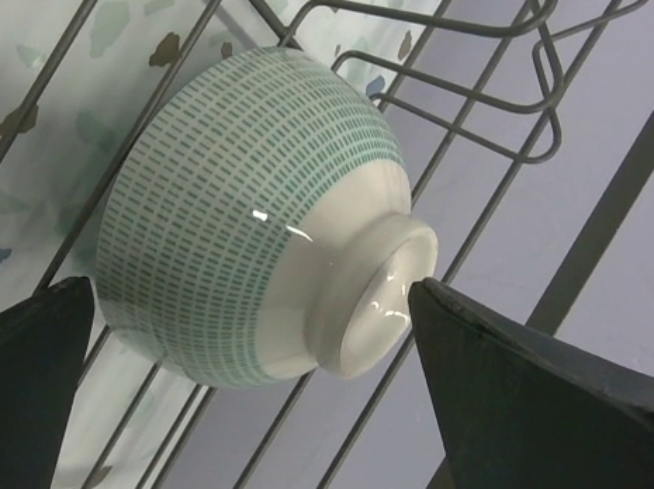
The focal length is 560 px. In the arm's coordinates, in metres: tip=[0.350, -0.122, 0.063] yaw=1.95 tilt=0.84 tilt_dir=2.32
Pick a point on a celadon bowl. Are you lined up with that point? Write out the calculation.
Celadon bowl: pixel (241, 229)
Spot straight below the gripper: (246, 282)
Error right in the picture ≈ -0.003 m
Error up in the picture ≈ 0.020 m
Picture right, in the arm's axes = (cos(yaw), sin(yaw)) = (cos(1.95), sin(1.95)) = (-0.370, 0.929)
Picture up, in the arm's axes = (-sin(yaw), cos(yaw)) = (-0.929, -0.370)
Move = error right * picture right + error up * picture up = -0.003 * (-0.370, 0.929) + 0.020 * (-0.929, -0.370) = (-0.017, -0.010) m
Target = tip + move = (0.350, -0.122) + (-0.017, -0.010) = (0.333, -0.132) m
Length of the move = sqrt((-0.017)^2 + (-0.010)^2) = 0.01972 m
Lined up (within 0.02 m)? 0.01972 < 0.02, so yes
